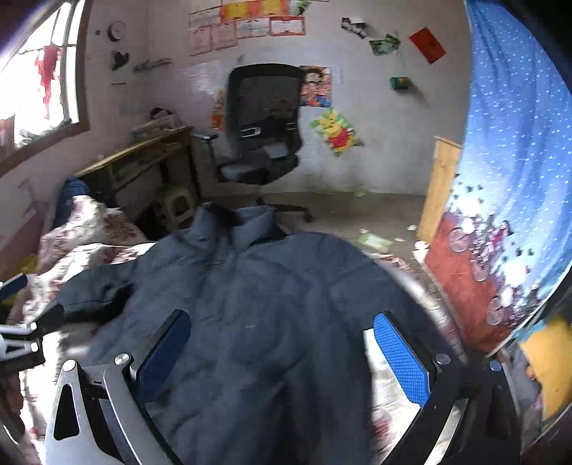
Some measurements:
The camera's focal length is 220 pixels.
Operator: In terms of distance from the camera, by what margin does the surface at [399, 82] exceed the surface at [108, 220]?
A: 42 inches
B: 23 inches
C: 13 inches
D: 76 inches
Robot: B
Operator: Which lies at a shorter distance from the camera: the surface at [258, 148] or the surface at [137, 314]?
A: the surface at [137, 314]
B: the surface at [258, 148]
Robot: A
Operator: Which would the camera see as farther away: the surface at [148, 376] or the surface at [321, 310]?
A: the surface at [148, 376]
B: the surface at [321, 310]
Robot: B
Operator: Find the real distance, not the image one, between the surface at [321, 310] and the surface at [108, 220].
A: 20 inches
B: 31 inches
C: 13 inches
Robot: B
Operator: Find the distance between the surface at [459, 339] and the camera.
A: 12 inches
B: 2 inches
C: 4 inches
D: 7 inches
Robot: A
